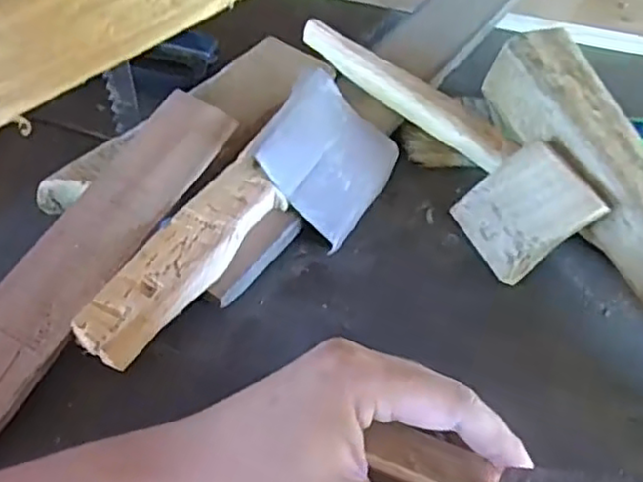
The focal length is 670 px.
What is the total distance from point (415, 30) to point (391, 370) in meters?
0.299

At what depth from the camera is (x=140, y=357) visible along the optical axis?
337mm

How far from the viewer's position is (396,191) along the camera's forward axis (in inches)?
17.13

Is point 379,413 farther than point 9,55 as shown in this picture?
Yes

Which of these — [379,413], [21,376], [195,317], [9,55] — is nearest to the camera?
[9,55]

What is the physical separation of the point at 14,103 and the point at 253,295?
10.14 inches

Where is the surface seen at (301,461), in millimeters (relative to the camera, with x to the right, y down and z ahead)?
(-7, 81, 245)

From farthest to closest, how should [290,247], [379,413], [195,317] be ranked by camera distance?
[290,247] > [195,317] > [379,413]

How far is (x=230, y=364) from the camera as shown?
35.6 cm

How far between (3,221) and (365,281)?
21.7cm

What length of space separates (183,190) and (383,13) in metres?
0.257

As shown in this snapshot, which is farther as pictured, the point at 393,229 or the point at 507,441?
the point at 393,229

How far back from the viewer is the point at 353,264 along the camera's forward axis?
15.65 inches

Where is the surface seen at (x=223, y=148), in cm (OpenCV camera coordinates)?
(-5.7, -5.4, 39.1)

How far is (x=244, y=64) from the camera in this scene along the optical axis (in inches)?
17.65

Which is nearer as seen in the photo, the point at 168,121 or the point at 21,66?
the point at 21,66

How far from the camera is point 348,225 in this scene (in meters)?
0.404

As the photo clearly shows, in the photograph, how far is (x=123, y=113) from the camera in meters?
0.410

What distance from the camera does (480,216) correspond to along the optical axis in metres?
0.400

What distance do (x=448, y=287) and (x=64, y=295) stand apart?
0.211 m

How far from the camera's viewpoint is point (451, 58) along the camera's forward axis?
0.470 metres

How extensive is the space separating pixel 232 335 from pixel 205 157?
0.341 feet

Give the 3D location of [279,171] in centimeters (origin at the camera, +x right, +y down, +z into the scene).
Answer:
(-2.4, -4.0, 38.3)
